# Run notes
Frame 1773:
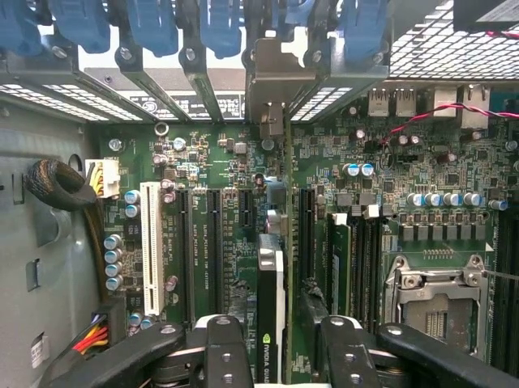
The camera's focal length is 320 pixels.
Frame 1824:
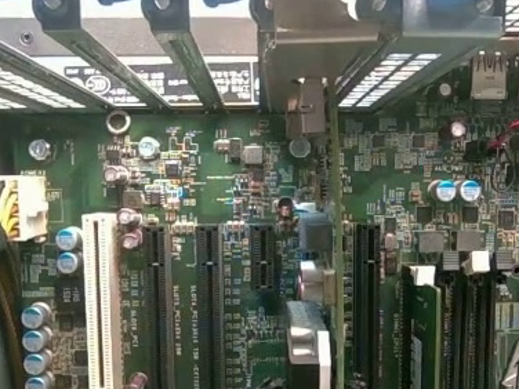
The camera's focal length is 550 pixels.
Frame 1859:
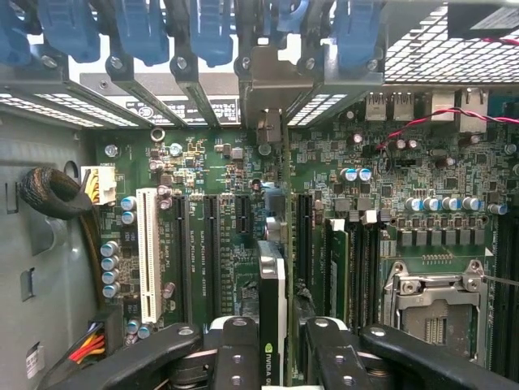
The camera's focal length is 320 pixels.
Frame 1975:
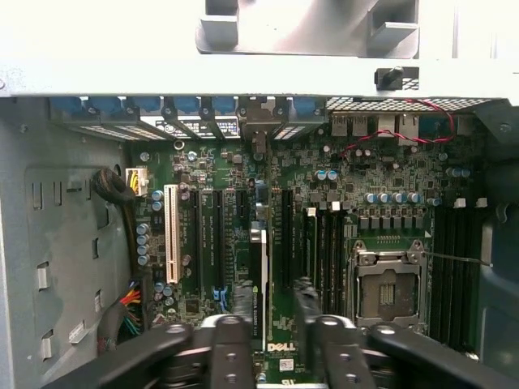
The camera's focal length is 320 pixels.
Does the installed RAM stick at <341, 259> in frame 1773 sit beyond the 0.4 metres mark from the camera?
No

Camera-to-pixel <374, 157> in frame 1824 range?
0.21 metres

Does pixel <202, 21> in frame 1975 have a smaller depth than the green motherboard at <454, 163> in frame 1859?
No

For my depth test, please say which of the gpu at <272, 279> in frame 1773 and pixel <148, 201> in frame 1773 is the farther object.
Pixel <148, 201> in frame 1773

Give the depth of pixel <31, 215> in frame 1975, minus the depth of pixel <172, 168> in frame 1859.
-0.05 metres

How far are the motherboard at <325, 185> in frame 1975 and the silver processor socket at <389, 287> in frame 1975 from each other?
0.11 metres

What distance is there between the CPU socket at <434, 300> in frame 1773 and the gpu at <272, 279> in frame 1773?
0.15 metres

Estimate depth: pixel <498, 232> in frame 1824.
0.21 metres

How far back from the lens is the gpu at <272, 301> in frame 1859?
0.13 metres

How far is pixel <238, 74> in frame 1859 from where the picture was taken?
0.10 metres

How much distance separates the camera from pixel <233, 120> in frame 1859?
0.20 metres

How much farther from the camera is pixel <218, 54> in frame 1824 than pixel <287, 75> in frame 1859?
0.11 metres

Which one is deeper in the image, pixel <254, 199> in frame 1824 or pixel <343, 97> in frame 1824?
Pixel <254, 199> in frame 1824

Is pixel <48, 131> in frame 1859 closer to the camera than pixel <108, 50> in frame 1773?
No

